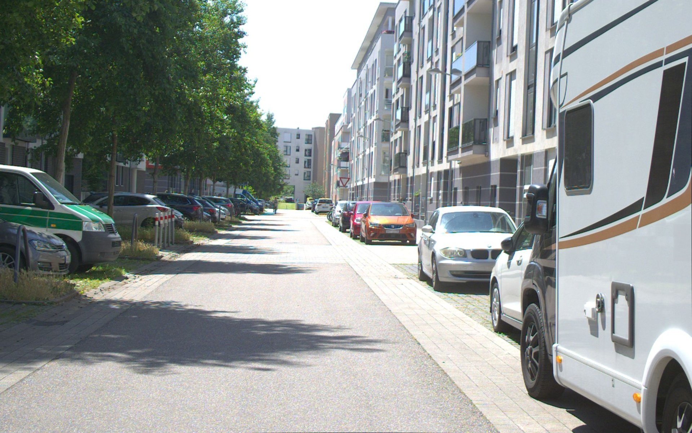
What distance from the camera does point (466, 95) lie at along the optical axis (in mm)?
55175

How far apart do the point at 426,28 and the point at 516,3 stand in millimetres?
33552

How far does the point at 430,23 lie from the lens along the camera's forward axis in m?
72.1

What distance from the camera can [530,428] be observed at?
27.3 feet

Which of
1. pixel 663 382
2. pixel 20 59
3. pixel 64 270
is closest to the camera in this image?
pixel 663 382

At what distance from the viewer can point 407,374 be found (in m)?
10.7

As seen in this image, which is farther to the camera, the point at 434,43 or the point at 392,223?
the point at 434,43

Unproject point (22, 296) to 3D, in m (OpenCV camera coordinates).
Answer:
(-4.37, 1.13, 16.78)

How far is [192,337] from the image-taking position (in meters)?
13.3

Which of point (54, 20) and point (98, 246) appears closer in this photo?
point (54, 20)

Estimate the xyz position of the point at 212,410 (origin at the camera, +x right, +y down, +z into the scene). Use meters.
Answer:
(-0.93, 1.39, 8.74)

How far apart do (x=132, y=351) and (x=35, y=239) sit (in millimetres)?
6577

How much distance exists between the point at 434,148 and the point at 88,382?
194 feet

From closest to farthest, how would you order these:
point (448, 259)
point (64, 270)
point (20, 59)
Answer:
1. point (20, 59)
2. point (64, 270)
3. point (448, 259)

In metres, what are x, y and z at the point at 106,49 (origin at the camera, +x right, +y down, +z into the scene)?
(-5.51, -3.75, 28.76)

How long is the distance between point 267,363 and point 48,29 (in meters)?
9.57

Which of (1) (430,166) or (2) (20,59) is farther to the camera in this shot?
(1) (430,166)

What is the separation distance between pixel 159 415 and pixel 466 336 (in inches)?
232

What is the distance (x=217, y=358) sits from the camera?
11.6 metres

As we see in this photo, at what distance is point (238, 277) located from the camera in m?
22.7

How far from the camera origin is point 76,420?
8218 millimetres

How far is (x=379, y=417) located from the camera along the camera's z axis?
28.1 feet

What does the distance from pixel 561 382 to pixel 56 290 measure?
10656 millimetres
